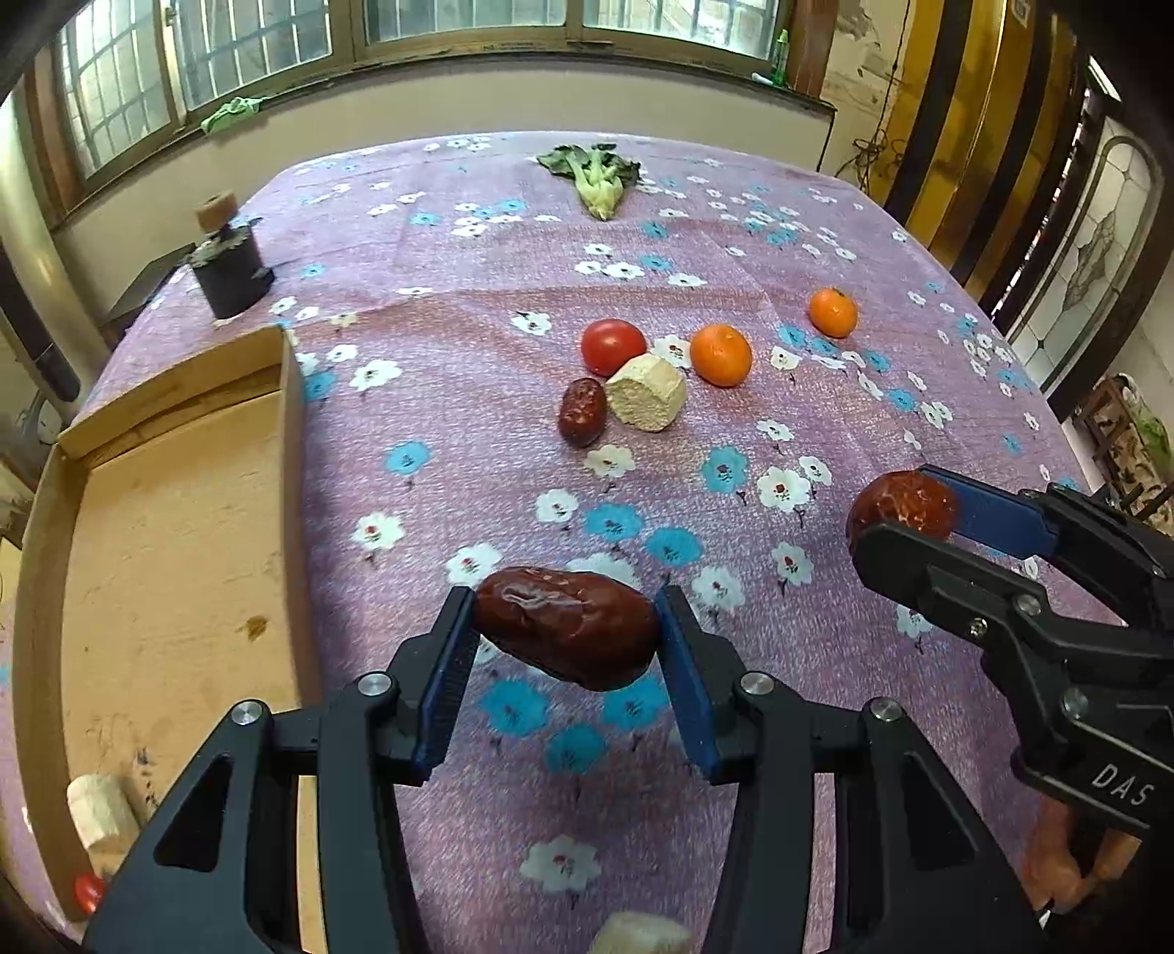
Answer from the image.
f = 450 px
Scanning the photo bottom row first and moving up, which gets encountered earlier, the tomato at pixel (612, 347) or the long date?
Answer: the long date
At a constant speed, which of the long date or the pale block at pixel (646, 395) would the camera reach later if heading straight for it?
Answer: the pale block
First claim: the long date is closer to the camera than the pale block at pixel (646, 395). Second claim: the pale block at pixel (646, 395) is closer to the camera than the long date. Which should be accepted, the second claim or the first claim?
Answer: the first claim
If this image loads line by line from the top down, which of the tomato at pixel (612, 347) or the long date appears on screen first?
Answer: the tomato
